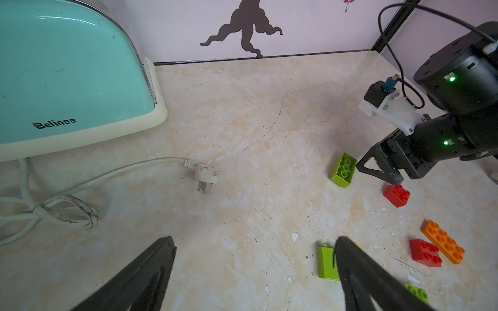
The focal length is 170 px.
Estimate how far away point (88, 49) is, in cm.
20.4
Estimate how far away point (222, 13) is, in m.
0.436
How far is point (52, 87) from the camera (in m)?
0.214
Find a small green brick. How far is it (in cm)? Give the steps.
Pixel: (341, 177)
Endpoints: (334, 166), (353, 174)
Size in pixels = √((353 - 334)² + (174 - 166)²) = 21 px
Real size ≈ 4.1 cm
Distance from the camera = focal length × real size / size in pixels = 170 × 4.1 / 21 = 33.2 cm
